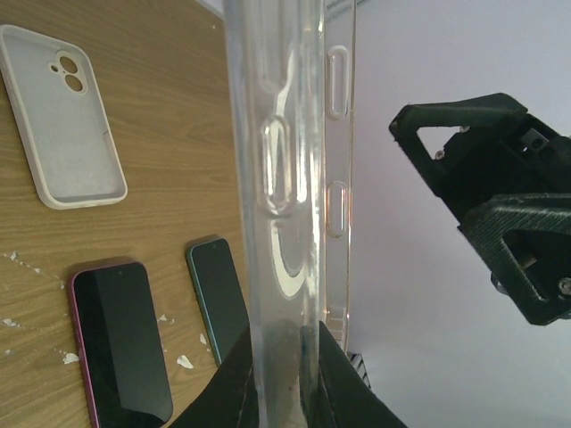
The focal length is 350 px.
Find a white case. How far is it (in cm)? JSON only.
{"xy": [62, 122], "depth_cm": 29.8}
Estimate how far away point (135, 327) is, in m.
0.304
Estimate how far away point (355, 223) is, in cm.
74.1
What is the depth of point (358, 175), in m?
0.730
